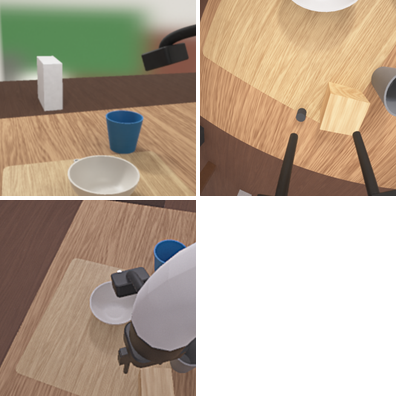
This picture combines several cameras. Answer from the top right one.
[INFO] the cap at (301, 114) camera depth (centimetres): 26
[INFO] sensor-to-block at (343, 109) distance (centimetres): 20
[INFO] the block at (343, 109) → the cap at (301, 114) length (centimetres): 8
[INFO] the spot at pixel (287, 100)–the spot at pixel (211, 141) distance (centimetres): 183
